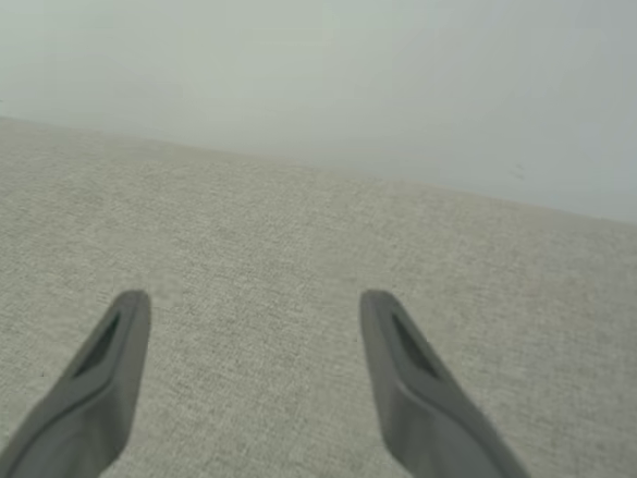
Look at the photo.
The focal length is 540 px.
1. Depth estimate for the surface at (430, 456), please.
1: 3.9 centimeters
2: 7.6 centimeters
2
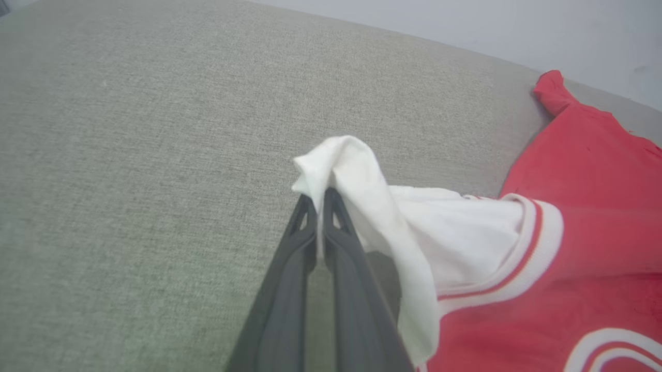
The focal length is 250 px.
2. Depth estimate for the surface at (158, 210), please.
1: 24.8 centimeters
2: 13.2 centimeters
2
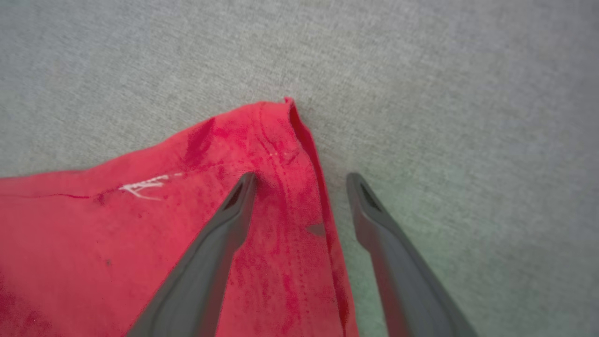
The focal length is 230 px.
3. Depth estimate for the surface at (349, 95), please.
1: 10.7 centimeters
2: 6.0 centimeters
1
